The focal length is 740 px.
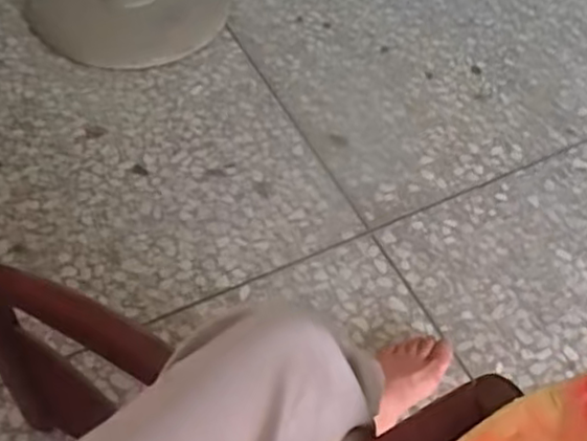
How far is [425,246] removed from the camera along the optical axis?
46.87 inches

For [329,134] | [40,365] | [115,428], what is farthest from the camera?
[329,134]

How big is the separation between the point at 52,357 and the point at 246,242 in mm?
461

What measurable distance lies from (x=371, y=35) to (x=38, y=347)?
1011 millimetres

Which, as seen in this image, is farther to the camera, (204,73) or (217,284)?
(204,73)

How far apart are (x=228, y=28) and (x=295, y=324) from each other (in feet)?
3.447

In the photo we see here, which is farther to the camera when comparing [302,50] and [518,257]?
[302,50]

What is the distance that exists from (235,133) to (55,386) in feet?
2.108

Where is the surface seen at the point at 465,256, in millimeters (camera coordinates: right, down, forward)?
(271, 56, 1180)

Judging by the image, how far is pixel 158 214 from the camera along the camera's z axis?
1190 millimetres

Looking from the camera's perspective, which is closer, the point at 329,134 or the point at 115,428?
the point at 115,428

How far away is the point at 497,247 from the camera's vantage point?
1.191 meters

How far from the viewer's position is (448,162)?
4.238 ft

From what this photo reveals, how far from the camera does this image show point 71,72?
1.405 metres

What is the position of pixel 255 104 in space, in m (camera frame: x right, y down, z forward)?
(-0.070, -0.215, 1.361)

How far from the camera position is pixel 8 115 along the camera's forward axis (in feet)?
4.344

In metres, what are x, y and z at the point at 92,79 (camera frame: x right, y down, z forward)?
(-0.377, -0.265, 1.373)

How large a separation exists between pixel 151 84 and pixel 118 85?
0.060 metres

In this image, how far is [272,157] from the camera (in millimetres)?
1291

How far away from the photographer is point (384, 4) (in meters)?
1.576

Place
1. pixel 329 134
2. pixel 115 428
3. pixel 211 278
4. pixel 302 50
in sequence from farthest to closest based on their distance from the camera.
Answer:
pixel 302 50, pixel 329 134, pixel 211 278, pixel 115 428

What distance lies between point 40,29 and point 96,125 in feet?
1.384

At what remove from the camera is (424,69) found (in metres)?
1.451
